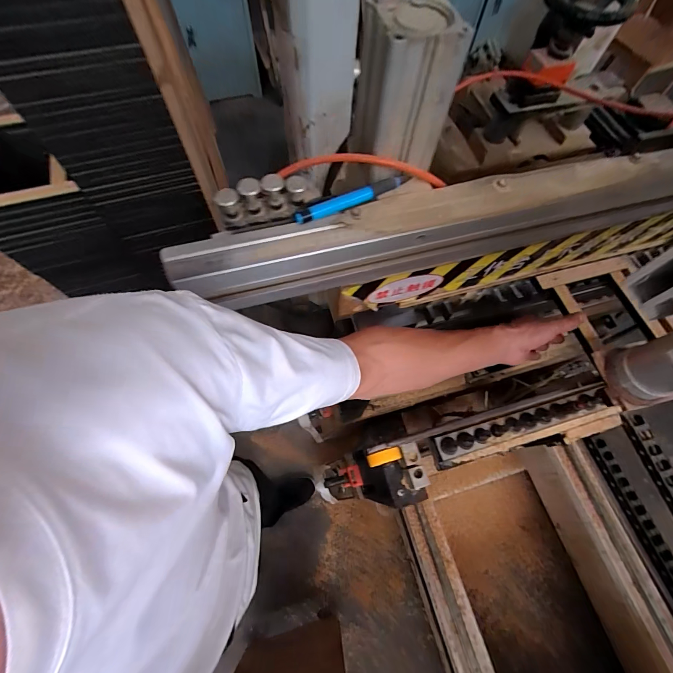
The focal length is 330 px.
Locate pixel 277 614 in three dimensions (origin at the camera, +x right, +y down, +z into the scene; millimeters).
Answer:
(-224, 1065, 1265)

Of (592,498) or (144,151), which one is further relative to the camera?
(592,498)

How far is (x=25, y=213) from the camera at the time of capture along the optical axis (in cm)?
57.5

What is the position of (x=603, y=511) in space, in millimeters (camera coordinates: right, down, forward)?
(929, 608, 1148)

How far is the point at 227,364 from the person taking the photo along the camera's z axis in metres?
0.225

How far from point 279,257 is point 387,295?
17.8 cm

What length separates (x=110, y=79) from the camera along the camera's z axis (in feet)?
1.462

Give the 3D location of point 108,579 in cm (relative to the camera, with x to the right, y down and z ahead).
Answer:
(-10.5, 11.2, 15.2)

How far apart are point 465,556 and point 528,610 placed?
291mm

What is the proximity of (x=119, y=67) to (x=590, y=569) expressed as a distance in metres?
1.831

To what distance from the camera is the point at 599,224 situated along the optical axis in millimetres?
431

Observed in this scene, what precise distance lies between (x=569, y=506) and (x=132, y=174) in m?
1.629

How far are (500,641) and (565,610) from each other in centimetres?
29.8

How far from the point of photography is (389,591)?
4.193 ft

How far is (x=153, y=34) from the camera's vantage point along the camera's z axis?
47.2 centimetres

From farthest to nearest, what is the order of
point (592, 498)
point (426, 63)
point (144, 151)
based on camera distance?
point (592, 498)
point (144, 151)
point (426, 63)

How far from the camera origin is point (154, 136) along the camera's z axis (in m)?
0.533

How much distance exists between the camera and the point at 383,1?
25.0cm

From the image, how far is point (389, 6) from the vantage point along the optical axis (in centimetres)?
25.1

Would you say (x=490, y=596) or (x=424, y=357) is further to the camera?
(x=490, y=596)

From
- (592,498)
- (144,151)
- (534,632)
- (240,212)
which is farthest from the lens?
(534,632)

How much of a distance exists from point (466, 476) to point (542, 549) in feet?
1.441

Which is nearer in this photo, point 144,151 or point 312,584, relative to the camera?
point 144,151
